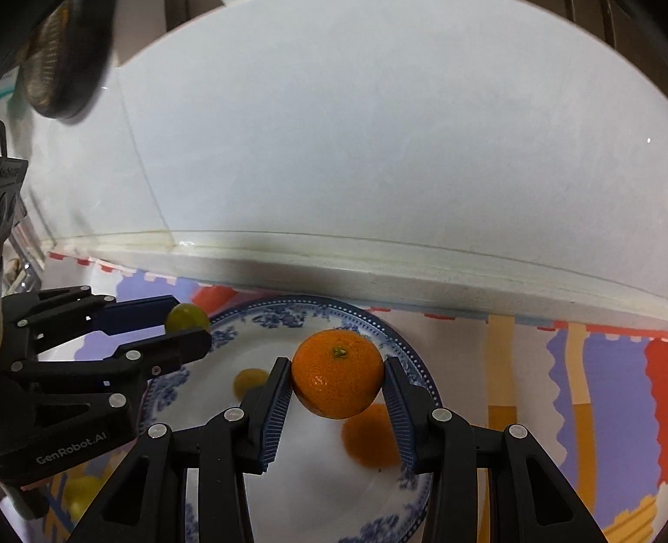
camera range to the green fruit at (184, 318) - 13 centimeters.
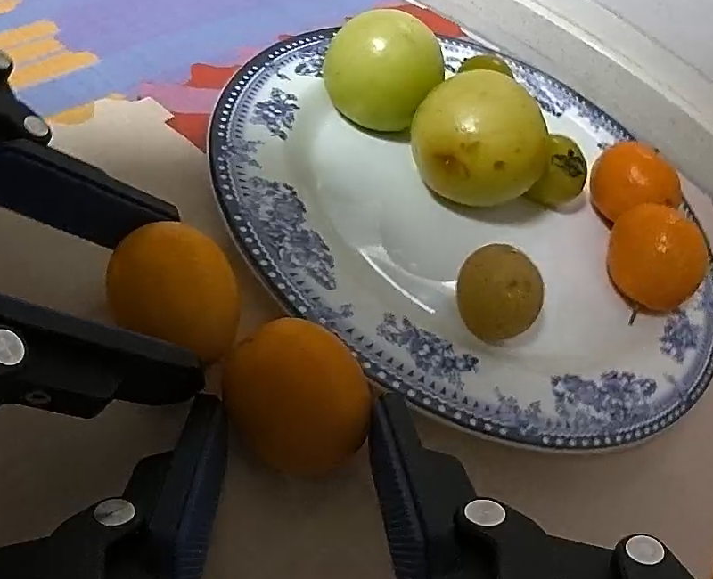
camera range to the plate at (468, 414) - 13 centimeters.
